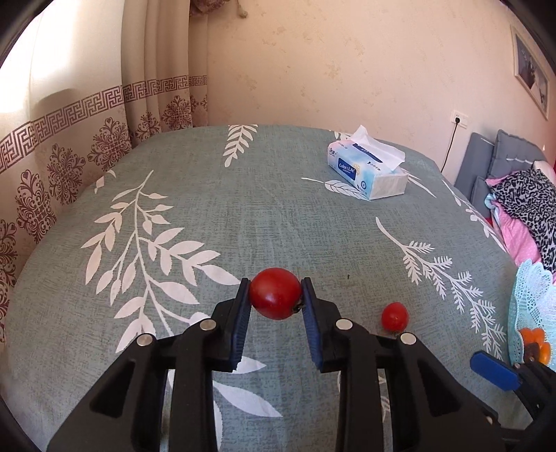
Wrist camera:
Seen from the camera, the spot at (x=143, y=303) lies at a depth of 0.160 m.
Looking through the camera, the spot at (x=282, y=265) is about 0.206 m away.
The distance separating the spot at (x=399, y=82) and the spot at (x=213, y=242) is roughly 1.224 m.
